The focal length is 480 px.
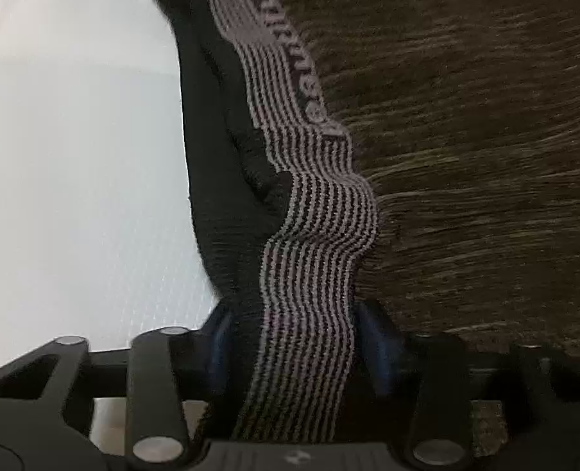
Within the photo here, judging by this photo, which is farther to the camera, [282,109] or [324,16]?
[324,16]

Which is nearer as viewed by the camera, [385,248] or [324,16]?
[385,248]

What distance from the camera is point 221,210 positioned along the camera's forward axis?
0.165 meters

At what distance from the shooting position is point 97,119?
0.200 metres

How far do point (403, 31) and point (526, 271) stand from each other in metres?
0.125

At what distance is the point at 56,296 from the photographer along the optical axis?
0.173m

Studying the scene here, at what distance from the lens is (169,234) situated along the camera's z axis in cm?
18.6

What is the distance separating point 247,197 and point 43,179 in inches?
3.81

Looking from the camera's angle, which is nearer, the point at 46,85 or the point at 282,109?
the point at 282,109

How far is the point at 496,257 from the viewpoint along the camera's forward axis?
171 mm

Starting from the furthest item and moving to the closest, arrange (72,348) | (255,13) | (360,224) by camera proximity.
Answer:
(255,13) > (360,224) > (72,348)

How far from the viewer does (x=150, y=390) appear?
8.1 cm

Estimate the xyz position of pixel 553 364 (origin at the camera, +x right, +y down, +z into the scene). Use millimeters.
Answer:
(54, 28, 87)

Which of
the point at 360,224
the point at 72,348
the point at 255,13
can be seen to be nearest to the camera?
the point at 72,348

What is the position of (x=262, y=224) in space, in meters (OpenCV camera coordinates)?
(-0.009, -0.003, 0.155)

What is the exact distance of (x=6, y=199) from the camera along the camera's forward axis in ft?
0.604

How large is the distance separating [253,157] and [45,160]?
10.0 cm

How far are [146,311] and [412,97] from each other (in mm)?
142

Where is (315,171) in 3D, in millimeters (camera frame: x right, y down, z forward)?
(9, -22, 164)

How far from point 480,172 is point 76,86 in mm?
187

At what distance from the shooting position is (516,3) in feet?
0.767

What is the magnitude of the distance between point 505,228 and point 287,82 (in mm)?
103

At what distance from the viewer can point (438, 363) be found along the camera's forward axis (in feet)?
0.308
